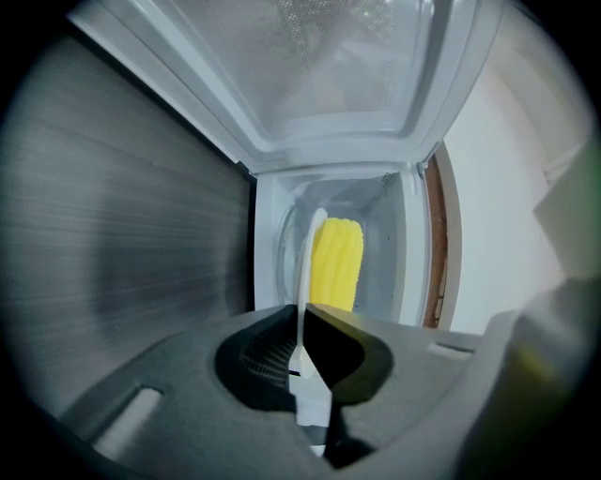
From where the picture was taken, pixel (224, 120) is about 3.8 inches away.
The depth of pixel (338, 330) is 2.7 inches.
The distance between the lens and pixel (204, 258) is 5.2 inches.
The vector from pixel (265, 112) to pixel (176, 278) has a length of 6.6 inches.
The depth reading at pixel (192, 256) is 4.7 inches.
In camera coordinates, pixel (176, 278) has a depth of 3.9 inches.
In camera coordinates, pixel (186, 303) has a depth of 4.2 inches.
